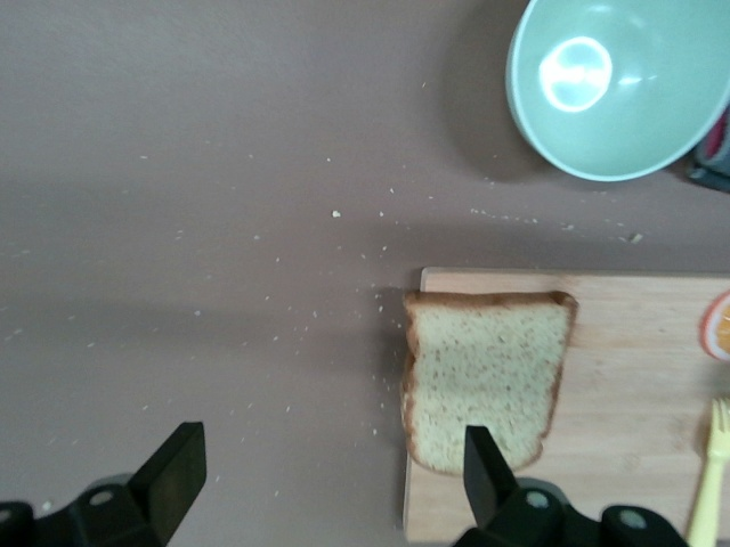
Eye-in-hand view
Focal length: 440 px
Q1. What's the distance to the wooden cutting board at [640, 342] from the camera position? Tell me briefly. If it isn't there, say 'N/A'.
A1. The estimated depth of the wooden cutting board at [640, 342] from the camera is 31.8 centimeters.

